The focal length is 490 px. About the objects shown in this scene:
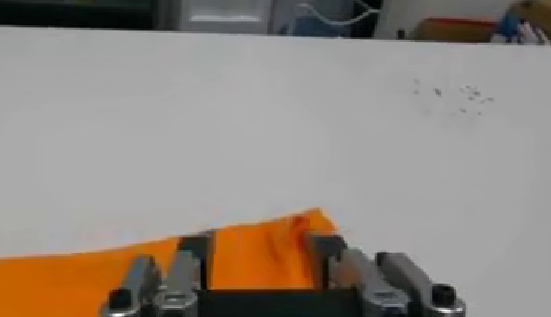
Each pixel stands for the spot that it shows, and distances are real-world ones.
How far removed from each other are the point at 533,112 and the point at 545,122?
0.02 metres

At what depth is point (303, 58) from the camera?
2.098 feet

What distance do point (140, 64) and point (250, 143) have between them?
0.18 meters

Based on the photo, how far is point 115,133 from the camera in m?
0.45

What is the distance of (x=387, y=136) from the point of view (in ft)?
1.73

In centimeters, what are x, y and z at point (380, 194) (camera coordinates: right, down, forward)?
(9.3, 3.1, 44.8)

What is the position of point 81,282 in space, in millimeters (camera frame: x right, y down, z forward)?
(-123, 78, 305)

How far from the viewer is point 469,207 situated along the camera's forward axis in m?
0.45

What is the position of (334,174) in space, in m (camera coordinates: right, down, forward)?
(0.053, 0.015, 0.460)

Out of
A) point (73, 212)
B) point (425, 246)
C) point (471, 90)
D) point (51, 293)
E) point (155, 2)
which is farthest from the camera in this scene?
point (155, 2)

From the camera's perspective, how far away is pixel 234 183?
425 millimetres

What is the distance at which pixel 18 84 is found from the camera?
0.49m

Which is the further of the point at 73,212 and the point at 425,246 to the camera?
the point at 425,246

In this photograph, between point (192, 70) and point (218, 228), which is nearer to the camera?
point (218, 228)

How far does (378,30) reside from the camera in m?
1.79

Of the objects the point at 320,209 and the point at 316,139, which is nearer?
the point at 320,209

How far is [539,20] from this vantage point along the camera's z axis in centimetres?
216.7

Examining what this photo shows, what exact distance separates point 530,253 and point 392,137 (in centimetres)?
17.0

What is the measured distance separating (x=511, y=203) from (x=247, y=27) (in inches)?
50.31

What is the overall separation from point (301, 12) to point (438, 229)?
1.49 meters

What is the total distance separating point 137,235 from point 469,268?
0.26 meters

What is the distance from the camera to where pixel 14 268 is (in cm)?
29.9

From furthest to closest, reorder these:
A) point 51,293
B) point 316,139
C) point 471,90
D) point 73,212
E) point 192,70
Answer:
point 471,90
point 192,70
point 316,139
point 73,212
point 51,293
